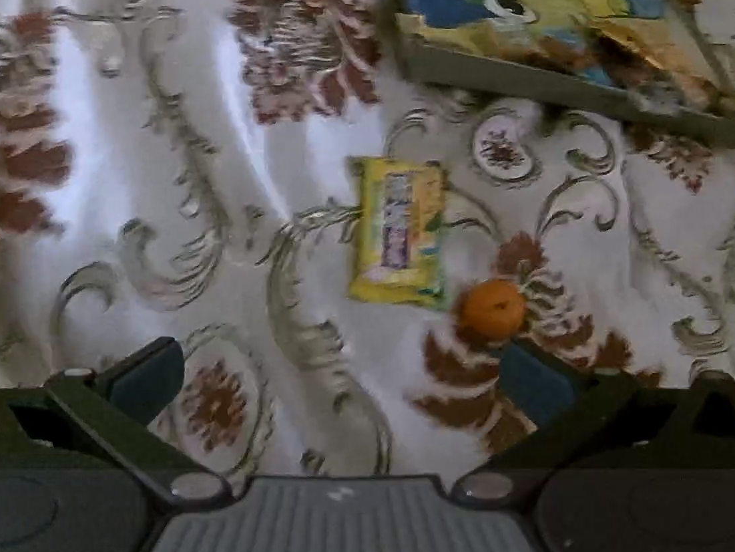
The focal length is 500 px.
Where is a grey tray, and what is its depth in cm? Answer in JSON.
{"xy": [526, 79], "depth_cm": 35.5}
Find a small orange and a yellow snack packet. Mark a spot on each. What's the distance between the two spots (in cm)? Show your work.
Small orange: pixel (493, 308), depth ≈ 28.2 cm
Yellow snack packet: pixel (399, 236), depth ≈ 30.8 cm
Gap in the image plane ≈ 6.8 cm
Depth gap = 30.8 - 28.2 = 2.6 cm
Distance = √(gap in the image plane² + depth gap²) = √(6.8² + 2.6²) = 7.3 cm
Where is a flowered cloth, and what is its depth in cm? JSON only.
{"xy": [105, 173], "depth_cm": 25.8}
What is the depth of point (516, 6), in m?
0.450
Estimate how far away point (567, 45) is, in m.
0.395
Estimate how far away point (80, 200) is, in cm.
23.4
